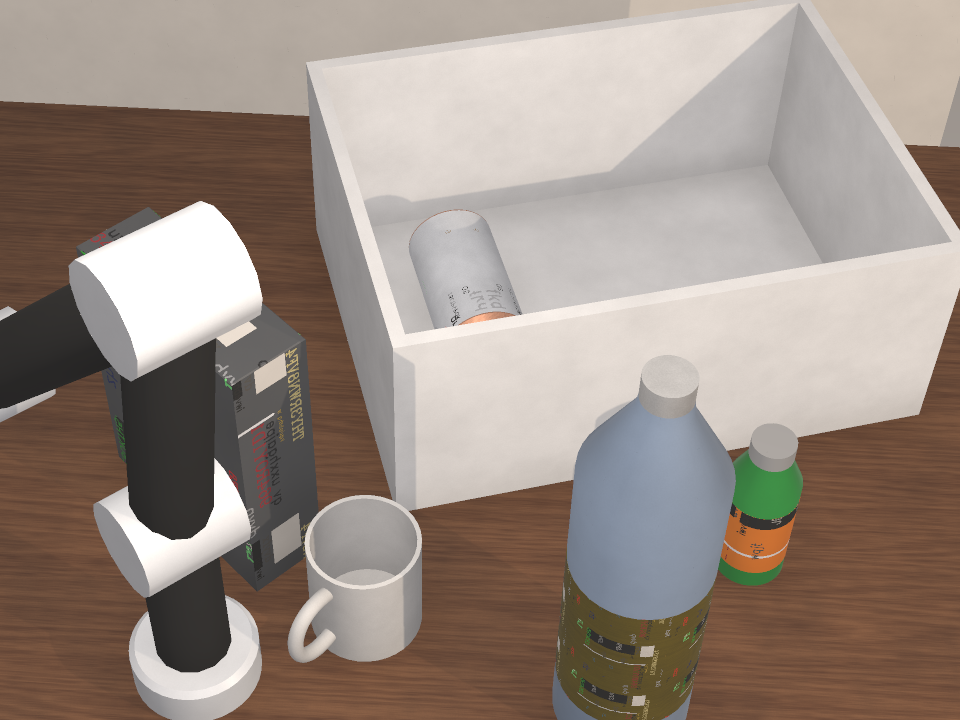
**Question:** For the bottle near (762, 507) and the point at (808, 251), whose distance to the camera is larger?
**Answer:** point at (808, 251)

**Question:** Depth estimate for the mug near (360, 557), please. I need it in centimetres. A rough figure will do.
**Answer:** 116

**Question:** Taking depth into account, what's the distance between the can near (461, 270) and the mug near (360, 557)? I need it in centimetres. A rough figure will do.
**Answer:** 24

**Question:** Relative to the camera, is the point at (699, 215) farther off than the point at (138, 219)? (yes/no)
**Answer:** yes

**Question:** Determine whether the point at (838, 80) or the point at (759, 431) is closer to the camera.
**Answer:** point at (759, 431)

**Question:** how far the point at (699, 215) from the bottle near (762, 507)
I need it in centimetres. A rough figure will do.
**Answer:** 38

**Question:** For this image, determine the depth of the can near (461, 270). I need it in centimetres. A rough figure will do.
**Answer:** 128

